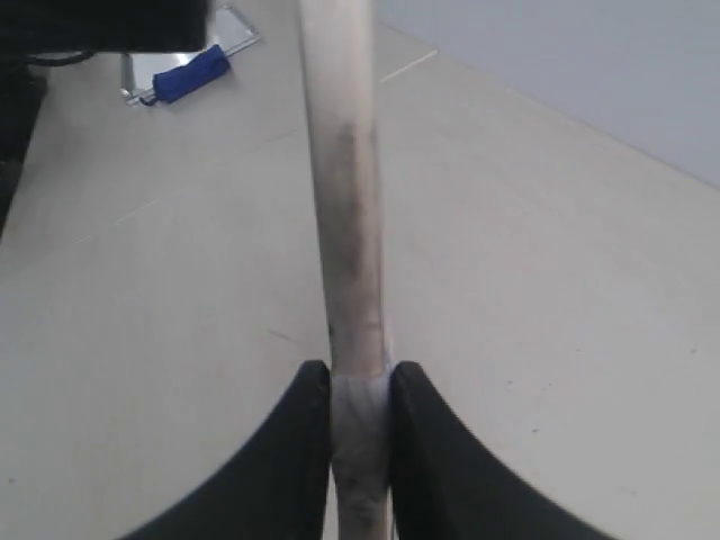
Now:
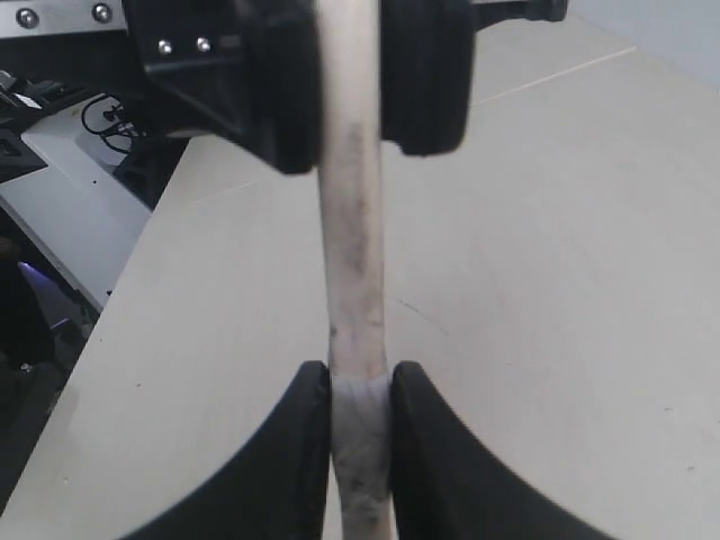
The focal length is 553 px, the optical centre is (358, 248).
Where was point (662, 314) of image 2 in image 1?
[501, 300]
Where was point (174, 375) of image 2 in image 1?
[52, 460]
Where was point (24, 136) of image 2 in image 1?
out of view
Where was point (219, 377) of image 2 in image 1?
[102, 452]
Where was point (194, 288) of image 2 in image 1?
[56, 361]
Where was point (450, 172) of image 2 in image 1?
[304, 193]
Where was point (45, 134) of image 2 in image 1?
out of view
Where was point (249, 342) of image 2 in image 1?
[128, 407]
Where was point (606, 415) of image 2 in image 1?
[470, 403]
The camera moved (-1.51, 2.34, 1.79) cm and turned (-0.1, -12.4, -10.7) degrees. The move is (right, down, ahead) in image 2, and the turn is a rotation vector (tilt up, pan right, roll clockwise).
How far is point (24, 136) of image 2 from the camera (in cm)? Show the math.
In image 1: out of view, so can't triangulate
Depth by eye ≈ 124.1 cm
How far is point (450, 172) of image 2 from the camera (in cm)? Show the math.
In image 1: (304, 193)
Lens distortion: small
Without the rotation = (304, 193) rotated by (0.1, 12.4, 10.7) degrees = (435, 194)
Parallax in y = 194 − 172 = 22 px
Pixels from centre = 194 − 248 = -54 px
Depth = (focal length × move down − pixels from centre × move ahead) ÷ parallax = (553 × 2.34 − (-54) × 1.79) ÷ 22 = (1294.02 − (-96.66)) ÷ 22 = 1390.68 ÷ 22 = 63.2 cm
